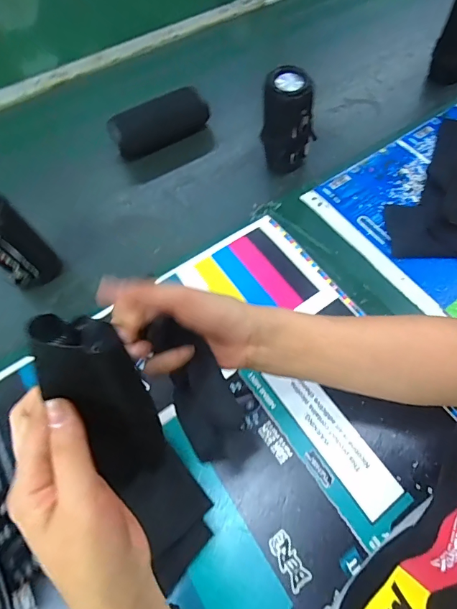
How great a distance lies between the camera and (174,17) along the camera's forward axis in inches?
43.97

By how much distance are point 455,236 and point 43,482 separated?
1.623 ft

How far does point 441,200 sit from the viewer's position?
50.6 centimetres

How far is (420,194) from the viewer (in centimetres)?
53.5

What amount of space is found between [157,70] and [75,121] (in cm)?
20.1

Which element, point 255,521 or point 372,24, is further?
point 372,24

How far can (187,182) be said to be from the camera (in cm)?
60.1

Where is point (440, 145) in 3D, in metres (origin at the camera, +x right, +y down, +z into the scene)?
(0.308, -0.231, 0.541)

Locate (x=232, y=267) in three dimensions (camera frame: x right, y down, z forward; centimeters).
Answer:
(0.7, -4.9, 51.5)

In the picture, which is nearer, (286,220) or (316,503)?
(316,503)

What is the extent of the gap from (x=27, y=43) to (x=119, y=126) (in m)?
0.862

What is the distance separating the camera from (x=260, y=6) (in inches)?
32.25

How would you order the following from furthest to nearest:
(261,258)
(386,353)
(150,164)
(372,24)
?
(372,24), (150,164), (261,258), (386,353)

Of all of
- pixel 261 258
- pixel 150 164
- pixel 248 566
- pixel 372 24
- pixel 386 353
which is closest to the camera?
pixel 386 353

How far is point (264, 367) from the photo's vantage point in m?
0.352

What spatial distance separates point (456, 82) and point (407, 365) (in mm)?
598

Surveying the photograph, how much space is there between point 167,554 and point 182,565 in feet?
0.052

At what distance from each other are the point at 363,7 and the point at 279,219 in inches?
24.54

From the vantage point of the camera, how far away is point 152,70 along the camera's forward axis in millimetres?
749

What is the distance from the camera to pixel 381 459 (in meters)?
0.398

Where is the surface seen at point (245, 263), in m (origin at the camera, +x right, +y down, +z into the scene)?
(0.023, -0.054, 0.516)

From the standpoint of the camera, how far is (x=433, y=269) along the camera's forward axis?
1.588 ft

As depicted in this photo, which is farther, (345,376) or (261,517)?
(261,517)
